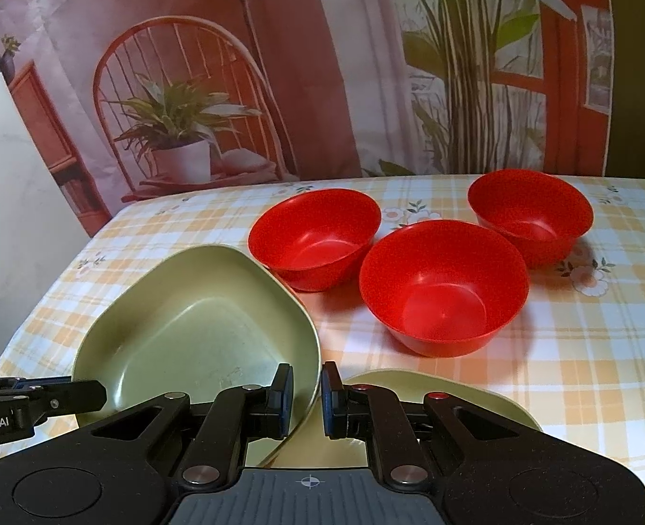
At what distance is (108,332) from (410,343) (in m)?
0.196

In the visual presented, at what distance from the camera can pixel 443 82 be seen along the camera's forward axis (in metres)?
0.422

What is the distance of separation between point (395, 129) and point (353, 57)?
127mm

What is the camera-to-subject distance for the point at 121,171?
713 mm

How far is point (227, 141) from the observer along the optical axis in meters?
0.594

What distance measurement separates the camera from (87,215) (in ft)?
2.821

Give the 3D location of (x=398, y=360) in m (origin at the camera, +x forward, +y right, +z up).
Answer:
(0.248, 0.056, -0.071)

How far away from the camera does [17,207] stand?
803 mm

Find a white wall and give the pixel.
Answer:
(1, 222)

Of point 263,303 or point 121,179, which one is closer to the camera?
point 263,303

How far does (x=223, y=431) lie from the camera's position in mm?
69

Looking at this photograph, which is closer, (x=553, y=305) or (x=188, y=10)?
(x=553, y=305)

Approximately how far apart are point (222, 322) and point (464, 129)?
43.6 cm

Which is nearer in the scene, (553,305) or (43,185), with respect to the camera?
(553,305)

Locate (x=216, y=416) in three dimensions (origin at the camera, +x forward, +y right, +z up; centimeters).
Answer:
(7.6, -2.5, -3.6)

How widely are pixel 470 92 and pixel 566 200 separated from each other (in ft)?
0.731

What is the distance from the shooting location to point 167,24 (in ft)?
1.459

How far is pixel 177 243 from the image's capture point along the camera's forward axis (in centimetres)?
45.2
